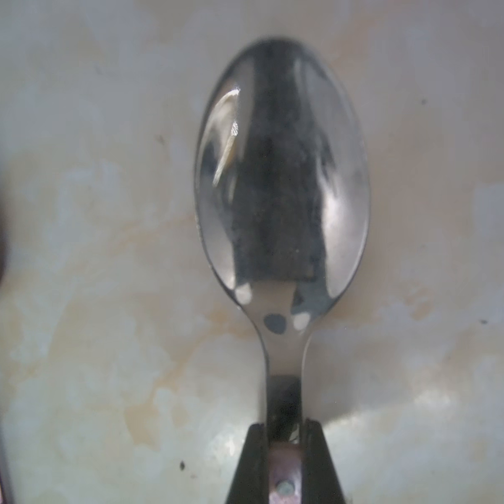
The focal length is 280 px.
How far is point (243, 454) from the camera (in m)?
0.078
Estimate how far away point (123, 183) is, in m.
0.085
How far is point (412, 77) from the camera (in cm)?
7.2
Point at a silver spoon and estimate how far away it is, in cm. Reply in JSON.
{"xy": [281, 181], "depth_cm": 7.3}
